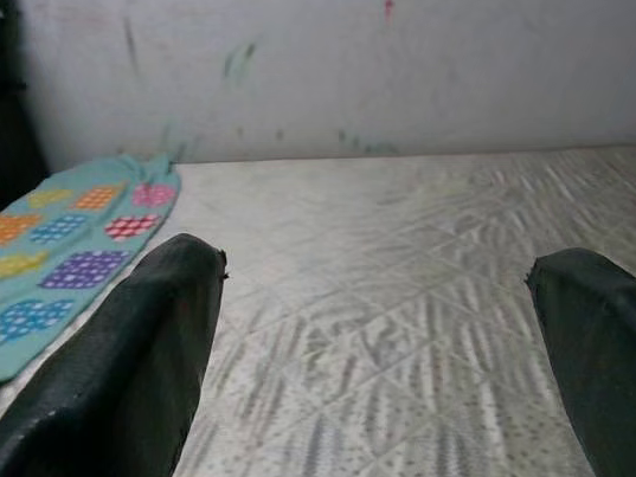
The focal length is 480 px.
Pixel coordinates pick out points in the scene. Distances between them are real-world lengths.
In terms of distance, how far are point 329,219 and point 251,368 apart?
45.4cm

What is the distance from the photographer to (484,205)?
1.037 m

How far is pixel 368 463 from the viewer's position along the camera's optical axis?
51.5 centimetres

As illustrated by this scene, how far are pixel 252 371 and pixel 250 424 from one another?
0.090 metres

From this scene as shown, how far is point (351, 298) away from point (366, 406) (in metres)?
0.223

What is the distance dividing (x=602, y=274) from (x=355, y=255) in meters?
0.819

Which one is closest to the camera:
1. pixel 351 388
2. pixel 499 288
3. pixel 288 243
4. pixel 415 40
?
pixel 351 388

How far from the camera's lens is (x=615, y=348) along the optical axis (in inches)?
2.83

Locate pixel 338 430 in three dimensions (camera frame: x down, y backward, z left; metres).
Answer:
(0.221, -0.556, -0.023)

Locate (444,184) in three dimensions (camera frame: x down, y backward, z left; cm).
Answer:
(-13.0, -115.3, -30.4)

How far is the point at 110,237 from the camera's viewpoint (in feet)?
3.494

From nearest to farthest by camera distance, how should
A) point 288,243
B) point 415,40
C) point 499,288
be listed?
point 499,288 < point 288,243 < point 415,40

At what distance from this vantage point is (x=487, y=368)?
62.0 centimetres

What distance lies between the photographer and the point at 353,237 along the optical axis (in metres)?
0.963

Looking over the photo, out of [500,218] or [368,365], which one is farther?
[500,218]

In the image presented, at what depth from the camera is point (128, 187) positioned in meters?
1.294

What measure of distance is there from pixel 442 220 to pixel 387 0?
1.990ft

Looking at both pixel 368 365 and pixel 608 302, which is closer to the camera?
pixel 608 302

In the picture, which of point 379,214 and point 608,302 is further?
point 379,214

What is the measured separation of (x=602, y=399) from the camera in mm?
76

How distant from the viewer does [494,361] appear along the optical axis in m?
0.630

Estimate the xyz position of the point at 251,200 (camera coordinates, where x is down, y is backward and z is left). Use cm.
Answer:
(-9.0, -117.4, 15.9)

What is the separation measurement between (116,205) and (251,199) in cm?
33.5
